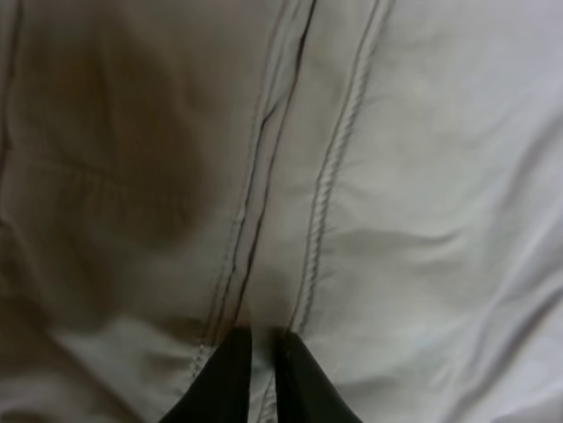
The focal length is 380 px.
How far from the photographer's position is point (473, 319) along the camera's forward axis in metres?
0.12

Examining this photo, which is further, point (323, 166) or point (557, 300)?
point (557, 300)

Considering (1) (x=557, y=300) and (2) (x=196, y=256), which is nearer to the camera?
(2) (x=196, y=256)

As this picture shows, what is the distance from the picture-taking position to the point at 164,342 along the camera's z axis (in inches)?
3.75

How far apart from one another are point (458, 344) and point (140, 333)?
3.64 inches

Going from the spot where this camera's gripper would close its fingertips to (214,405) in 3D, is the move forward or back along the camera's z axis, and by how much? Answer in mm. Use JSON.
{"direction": "back", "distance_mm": 37}

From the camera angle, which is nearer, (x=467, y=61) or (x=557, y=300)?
(x=467, y=61)

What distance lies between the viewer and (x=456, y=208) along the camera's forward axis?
0.11 meters

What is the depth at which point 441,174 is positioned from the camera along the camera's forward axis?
104 mm

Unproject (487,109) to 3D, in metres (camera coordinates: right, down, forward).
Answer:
(0.055, -0.027, 0.103)

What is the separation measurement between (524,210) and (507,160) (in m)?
0.02

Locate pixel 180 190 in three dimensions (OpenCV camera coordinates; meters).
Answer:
(-0.024, -0.005, 0.090)

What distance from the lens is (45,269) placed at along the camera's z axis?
87 mm

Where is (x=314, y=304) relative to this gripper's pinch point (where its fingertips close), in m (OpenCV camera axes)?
(0.013, -0.009, 0.007)

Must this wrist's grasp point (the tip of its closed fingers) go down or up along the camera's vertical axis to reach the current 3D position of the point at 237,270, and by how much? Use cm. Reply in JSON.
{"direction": "up", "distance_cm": 1.9}

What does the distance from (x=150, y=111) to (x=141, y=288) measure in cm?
4.2

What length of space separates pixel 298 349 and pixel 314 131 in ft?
0.17

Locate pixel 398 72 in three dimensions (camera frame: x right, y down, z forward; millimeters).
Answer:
(29, -34, 95)

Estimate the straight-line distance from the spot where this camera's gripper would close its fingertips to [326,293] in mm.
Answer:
22

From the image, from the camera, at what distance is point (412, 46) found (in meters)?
0.09

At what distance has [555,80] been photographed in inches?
4.14

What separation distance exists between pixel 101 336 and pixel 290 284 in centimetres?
4.9

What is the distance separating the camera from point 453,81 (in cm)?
9.9

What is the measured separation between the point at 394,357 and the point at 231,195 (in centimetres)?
6.8

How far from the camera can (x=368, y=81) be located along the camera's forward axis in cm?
9.3
